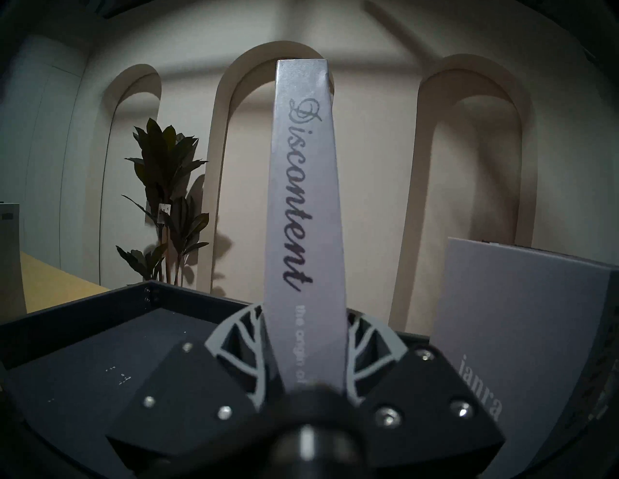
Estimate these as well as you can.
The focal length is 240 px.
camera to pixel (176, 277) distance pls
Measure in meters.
1.576 meters
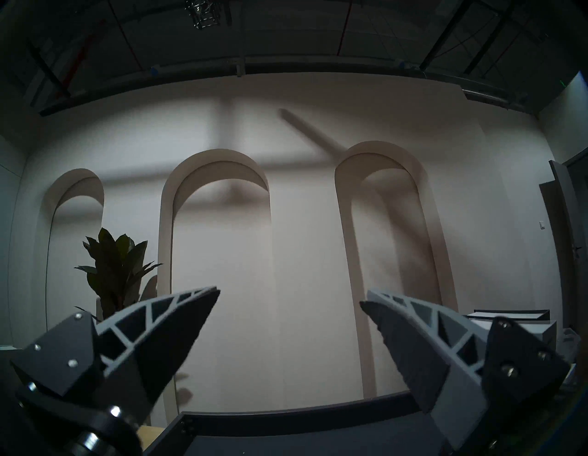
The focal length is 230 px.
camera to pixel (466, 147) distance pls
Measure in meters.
1.813 meters
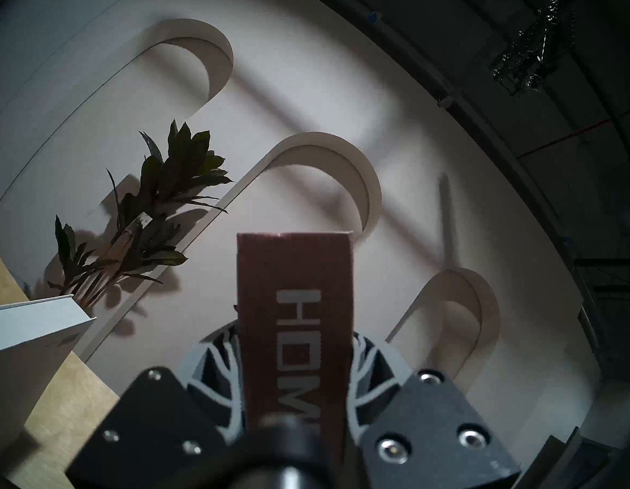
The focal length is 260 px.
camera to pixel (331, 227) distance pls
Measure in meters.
1.792 meters
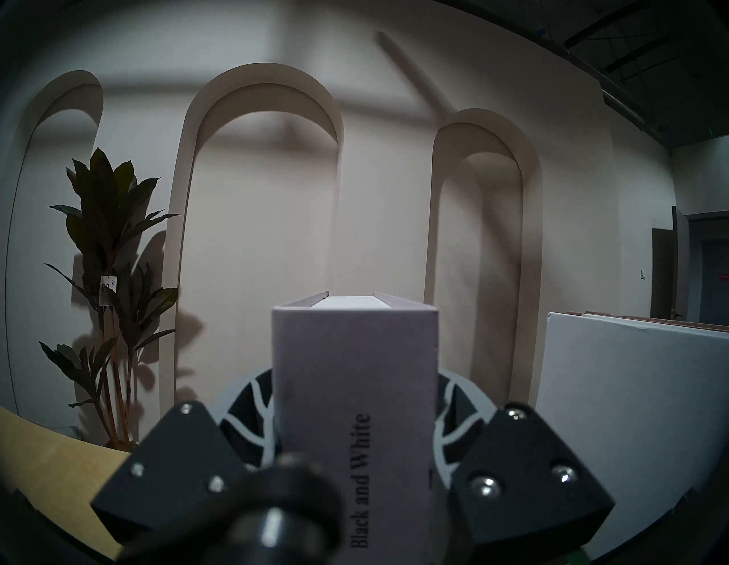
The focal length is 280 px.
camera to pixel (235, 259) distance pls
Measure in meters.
1.454 meters
